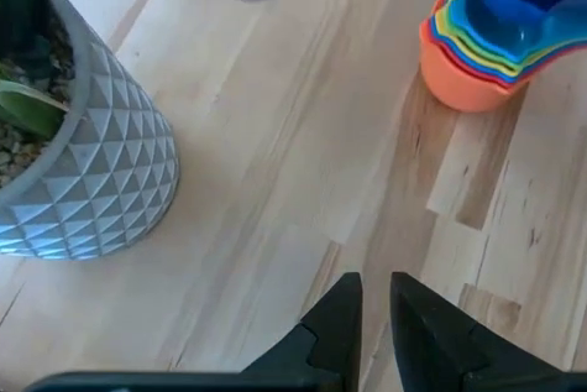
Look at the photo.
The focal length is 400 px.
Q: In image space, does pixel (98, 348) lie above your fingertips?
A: no
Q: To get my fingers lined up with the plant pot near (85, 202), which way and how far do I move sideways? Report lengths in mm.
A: 137 to the left
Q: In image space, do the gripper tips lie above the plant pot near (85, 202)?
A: no
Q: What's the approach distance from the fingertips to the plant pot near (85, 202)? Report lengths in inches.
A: 3.5
